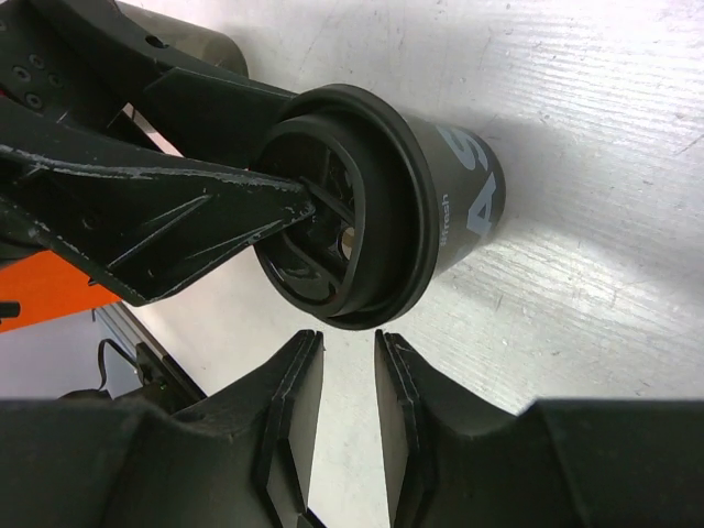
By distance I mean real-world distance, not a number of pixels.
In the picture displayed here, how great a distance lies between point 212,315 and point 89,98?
30.3 cm

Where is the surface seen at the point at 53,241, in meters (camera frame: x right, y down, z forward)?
(-0.099, -0.007, 0.143)

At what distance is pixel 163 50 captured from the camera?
174 mm

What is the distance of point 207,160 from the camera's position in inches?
7.75

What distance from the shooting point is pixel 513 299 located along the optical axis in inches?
8.57

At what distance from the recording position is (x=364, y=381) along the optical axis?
0.31m

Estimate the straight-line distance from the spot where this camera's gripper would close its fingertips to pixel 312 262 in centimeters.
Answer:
2.2

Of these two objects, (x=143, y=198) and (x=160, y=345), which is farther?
(x=160, y=345)

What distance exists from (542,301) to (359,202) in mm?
126

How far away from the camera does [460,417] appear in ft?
0.23

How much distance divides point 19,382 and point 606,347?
0.86 meters

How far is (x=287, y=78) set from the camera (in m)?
0.29

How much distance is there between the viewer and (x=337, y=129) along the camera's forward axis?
0.446 feet

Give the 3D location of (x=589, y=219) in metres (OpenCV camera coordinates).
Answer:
(0.104, -0.019, 0.186)

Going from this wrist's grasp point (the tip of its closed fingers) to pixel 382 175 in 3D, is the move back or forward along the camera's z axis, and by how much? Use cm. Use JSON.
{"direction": "back", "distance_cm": 1.8}

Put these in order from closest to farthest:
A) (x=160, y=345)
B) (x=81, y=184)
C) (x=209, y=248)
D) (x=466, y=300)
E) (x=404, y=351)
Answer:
(x=404, y=351), (x=81, y=184), (x=209, y=248), (x=466, y=300), (x=160, y=345)

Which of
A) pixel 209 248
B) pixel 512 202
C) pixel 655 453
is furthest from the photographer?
pixel 512 202

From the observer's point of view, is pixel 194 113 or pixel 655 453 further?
pixel 194 113

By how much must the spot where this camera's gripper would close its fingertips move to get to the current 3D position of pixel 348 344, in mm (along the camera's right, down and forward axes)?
(2, 40, 162)

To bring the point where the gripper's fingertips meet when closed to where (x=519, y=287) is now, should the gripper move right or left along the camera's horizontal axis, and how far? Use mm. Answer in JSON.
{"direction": "right", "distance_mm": 87}

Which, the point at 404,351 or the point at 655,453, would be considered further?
the point at 404,351

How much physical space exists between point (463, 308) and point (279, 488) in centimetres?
18.4

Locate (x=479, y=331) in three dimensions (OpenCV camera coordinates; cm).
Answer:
(7.0, 3.8, 23.5)

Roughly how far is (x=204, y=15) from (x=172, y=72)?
21.3cm

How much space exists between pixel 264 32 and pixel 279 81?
0.04m

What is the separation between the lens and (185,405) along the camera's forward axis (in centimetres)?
53.1

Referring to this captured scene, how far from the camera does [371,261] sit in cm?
13.2
